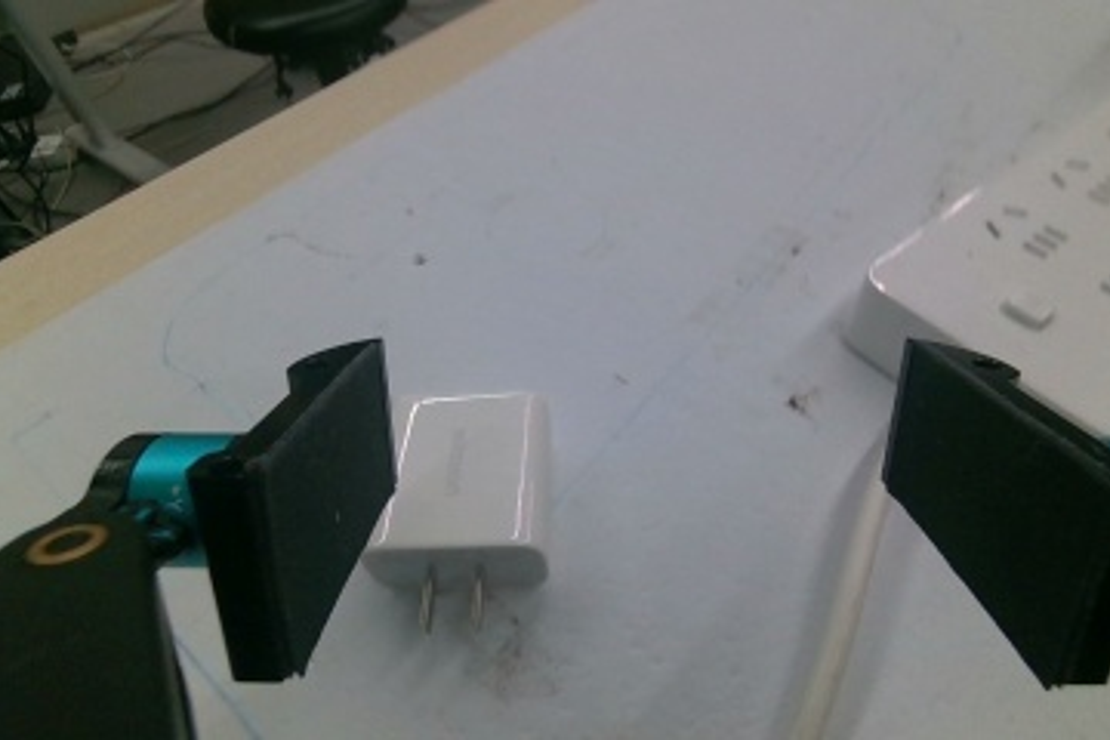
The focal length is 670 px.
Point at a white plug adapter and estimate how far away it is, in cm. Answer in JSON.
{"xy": [470, 488], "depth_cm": 17.4}
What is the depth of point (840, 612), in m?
0.176
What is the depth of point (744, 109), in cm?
33.0
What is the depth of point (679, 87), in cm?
34.5
